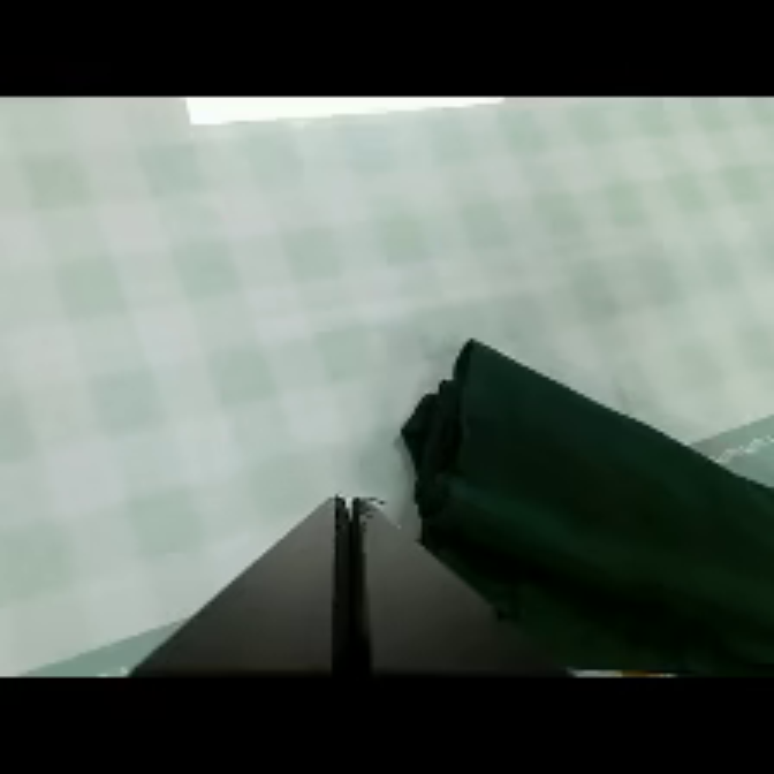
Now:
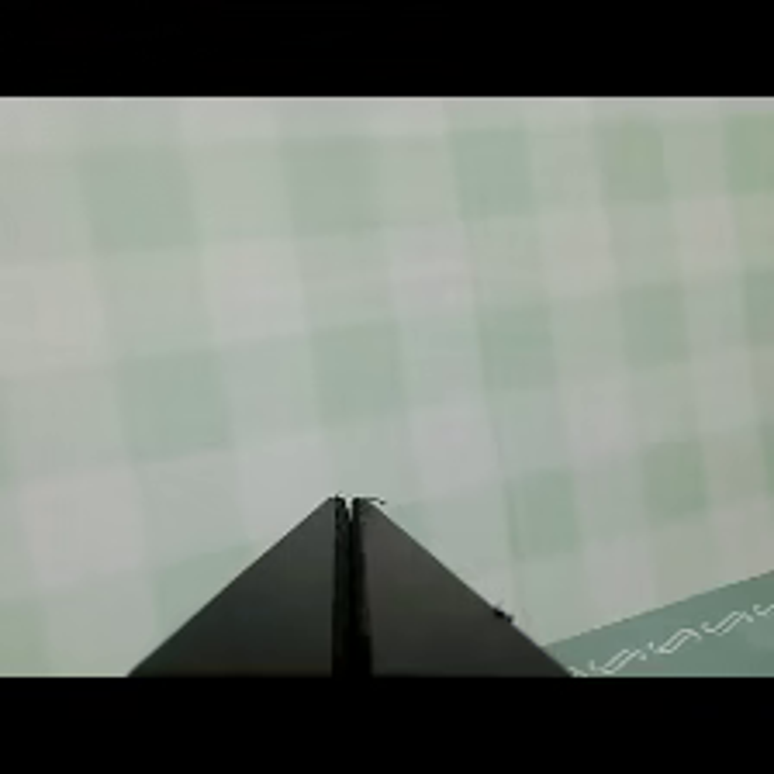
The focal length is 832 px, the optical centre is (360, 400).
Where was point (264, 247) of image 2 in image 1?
[46, 333]
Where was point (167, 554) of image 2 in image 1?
out of view
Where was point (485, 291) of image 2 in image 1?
[211, 346]
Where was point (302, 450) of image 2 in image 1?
[86, 461]
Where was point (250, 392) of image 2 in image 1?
[44, 425]
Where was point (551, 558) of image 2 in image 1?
[290, 521]
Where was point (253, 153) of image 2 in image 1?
[33, 278]
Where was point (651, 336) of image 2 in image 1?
[345, 363]
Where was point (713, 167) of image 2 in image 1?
[373, 250]
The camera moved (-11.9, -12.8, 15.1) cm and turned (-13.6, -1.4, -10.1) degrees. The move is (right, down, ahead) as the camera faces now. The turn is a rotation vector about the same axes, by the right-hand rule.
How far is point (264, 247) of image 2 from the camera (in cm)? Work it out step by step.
In image 1: (46, 333)
Lens distortion: small
With the camera's turn undone = (46, 333) rotated by (13.6, 1.4, 10.1) degrees = (87, 73)
Parallax in x = 87 − 264 = -177 px
Pixels from centre = 87 − 360 = -273 px
Depth = (focal length × move right − pixels from centre × move ahead) ÷ parallax = (832 × (-11.9) − (-273) × 15.1) ÷ (-177) = (-9900.8 − (-4122.3)) ÷ (-177) = -5778.5 ÷ (-177) = 32.6 cm
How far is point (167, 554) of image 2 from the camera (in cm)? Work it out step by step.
In image 1: out of view, so can't triangulate
Estimated depth ≈ 31.4 cm
